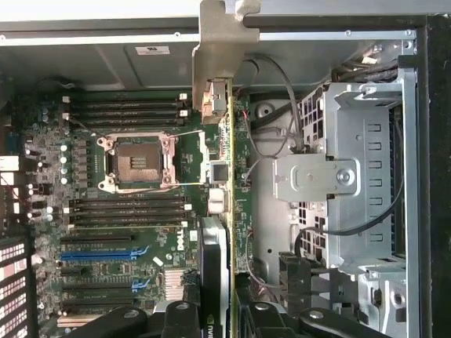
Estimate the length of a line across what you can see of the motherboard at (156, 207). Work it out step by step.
Actual size ≈ 28.6 cm
Opposite edges: (27, 219), (249, 199)
Size in the image = √((249 − 27)² + (219 − 199)²) = 223 px
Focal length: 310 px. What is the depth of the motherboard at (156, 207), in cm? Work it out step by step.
Depth = focal length × actual size ÷ size in the image = 310 × 28.6 ÷ 223 = 39.8 cm
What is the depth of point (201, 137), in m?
0.380
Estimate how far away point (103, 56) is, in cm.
29.6
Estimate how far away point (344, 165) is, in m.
0.320
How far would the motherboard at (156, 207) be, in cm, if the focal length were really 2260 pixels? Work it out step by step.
Depth = focal length × actual size ÷ size in the image = 2260 × 28.6 ÷ 223 = 289.8 cm
